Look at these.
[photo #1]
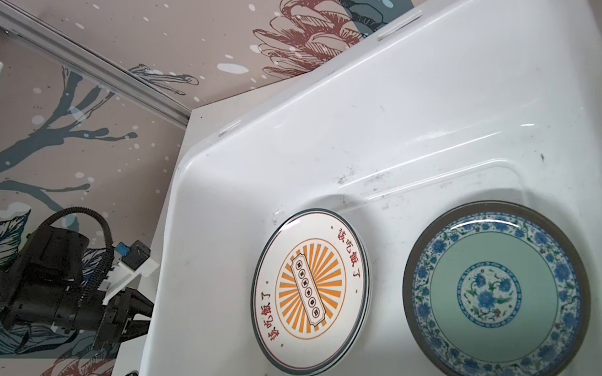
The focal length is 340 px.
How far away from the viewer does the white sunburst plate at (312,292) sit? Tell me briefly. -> About 397 mm.
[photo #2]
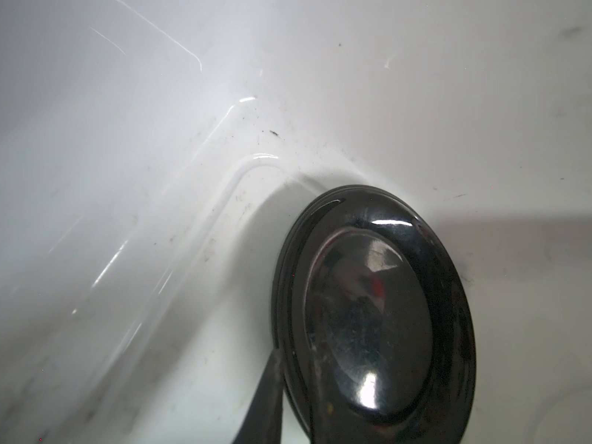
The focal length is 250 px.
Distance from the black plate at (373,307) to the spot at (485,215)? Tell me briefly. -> Around 118 mm, point to point.
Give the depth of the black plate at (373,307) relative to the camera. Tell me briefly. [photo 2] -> Depth: 154 mm.
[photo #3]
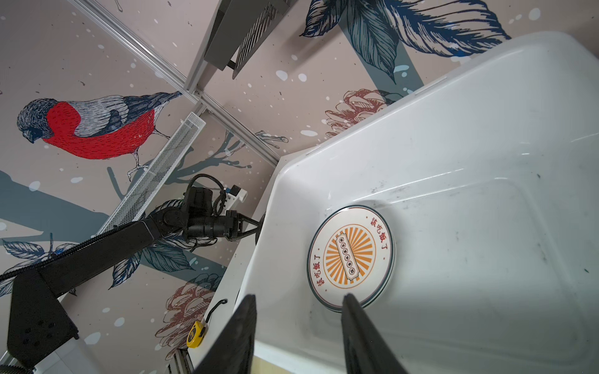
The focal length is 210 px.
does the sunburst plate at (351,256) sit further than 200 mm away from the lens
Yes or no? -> yes
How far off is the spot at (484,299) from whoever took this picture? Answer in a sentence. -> I'd estimate 242 mm.
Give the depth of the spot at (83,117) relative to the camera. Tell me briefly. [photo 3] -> Estimated at 597 mm.
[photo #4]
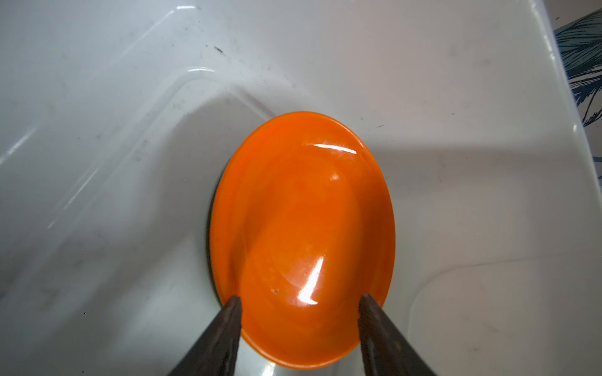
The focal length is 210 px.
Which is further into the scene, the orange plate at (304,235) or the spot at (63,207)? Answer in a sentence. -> I'd go with the orange plate at (304,235).
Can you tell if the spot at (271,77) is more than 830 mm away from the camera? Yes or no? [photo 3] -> no
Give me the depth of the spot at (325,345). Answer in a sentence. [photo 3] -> The depth is 347 mm.
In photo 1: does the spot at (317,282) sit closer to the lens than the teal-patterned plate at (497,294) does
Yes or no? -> no
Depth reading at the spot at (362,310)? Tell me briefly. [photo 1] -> Roughly 331 mm from the viewpoint.
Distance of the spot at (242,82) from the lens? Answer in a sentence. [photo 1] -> The spot at (242,82) sits about 704 mm away.
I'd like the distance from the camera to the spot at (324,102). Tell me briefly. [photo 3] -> Approximately 581 mm.
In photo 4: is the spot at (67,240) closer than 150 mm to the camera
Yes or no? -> yes
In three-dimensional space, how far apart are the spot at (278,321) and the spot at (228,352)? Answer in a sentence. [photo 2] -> My estimate is 31 mm.
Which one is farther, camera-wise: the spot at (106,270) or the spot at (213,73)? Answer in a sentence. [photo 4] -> My answer is the spot at (213,73).
